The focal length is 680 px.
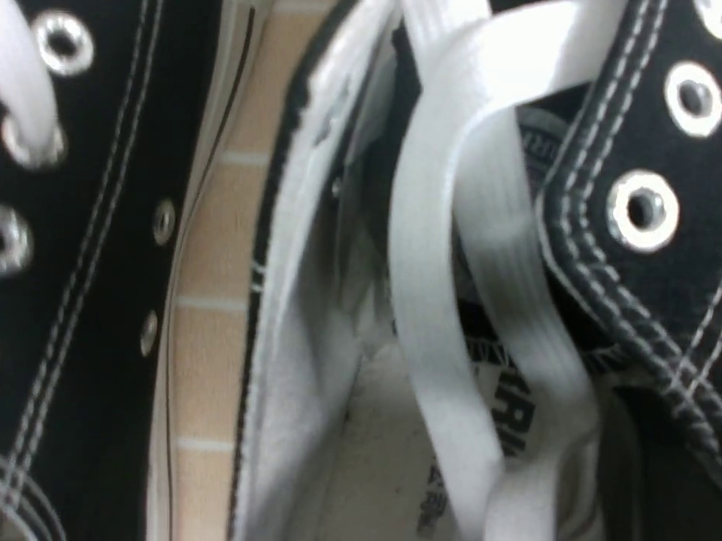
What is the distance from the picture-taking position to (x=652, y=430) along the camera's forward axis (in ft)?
0.288

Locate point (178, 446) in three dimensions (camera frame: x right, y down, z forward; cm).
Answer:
(-5.2, 5.1, 19.8)

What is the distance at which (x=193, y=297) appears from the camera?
0.194 meters

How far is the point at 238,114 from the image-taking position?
0.188 m

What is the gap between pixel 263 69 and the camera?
0.188 m

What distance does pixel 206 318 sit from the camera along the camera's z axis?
19.4cm

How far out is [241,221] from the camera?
0.191 meters

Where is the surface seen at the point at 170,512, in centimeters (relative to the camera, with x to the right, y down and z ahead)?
(-5.4, 6.9, 19.7)

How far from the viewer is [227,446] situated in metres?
0.196

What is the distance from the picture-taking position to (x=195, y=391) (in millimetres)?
196

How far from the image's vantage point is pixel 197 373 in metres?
0.196
